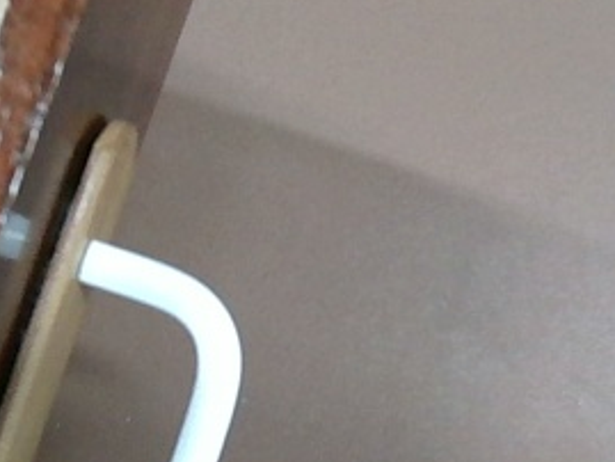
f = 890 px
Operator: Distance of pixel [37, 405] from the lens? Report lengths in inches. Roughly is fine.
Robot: 6 inches
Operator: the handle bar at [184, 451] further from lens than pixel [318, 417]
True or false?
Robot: false
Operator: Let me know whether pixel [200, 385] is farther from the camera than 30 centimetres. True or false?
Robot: false
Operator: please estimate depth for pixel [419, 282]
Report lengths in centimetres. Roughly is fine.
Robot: 29 centimetres
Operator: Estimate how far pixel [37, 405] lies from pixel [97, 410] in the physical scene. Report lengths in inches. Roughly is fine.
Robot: 5 inches
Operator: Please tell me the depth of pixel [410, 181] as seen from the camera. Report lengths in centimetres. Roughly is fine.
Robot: 30 centimetres
